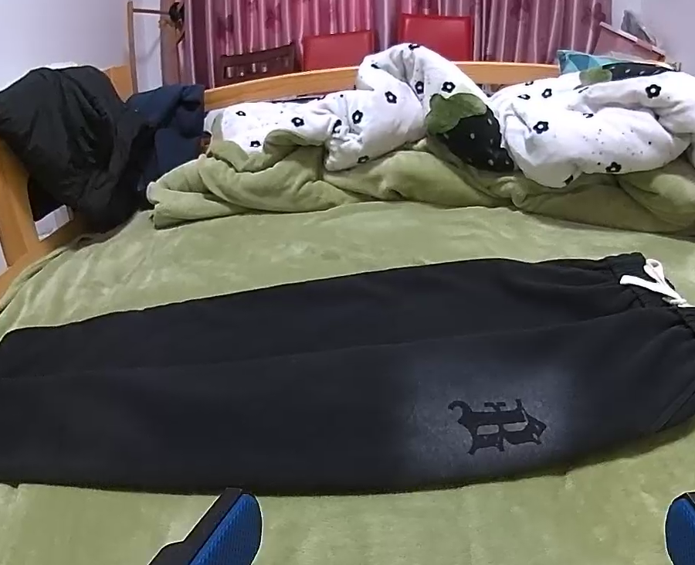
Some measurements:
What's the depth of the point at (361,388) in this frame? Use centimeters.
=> approximately 38.4 cm
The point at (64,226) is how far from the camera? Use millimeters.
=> approximately 1032 mm
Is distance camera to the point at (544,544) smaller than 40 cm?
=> yes
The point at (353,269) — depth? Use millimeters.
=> approximately 654 mm
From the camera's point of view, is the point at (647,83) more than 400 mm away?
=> yes
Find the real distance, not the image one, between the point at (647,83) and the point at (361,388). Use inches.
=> approximately 26.3 in
